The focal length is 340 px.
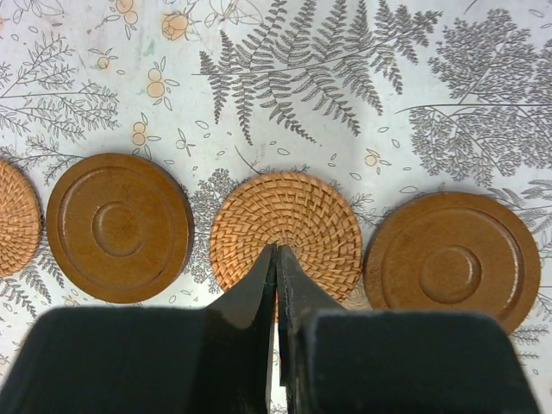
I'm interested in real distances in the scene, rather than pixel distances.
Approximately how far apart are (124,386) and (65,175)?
252 millimetres

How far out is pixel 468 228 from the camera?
0.696ft

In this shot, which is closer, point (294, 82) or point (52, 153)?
point (294, 82)

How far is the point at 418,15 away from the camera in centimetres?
21.0

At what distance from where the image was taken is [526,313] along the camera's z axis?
214 millimetres

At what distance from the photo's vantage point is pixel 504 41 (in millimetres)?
206

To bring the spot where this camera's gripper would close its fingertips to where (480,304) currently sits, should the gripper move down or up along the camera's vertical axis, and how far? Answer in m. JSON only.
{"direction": "down", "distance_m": 0.042}

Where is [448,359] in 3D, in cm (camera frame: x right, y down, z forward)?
(1.5, 1.3, 3.0)

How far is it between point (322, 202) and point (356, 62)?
9.3 cm

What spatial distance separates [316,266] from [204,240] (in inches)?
3.24

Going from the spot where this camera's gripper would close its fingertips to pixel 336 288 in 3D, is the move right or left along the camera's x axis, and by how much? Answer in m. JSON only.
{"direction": "right", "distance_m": 0.040}

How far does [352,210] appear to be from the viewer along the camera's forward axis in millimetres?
226

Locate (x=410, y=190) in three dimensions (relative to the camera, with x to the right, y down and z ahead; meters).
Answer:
(0.088, -0.014, 0.224)

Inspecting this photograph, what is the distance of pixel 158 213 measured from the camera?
9.27 inches

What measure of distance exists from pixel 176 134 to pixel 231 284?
11.2cm

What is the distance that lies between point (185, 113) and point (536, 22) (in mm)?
228

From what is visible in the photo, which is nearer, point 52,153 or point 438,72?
point 438,72

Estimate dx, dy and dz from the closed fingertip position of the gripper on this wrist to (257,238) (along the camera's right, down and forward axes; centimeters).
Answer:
(-1.4, 0.0, 8.4)

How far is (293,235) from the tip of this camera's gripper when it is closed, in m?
0.082

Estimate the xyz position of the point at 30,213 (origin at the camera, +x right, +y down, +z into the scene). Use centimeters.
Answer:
(-18.4, 0.2, 24.8)

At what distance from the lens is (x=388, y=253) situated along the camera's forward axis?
0.722ft

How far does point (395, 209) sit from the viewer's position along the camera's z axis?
0.741 ft

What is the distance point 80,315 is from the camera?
0.110 ft

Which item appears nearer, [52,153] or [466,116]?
[466,116]

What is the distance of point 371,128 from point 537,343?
18.5 cm
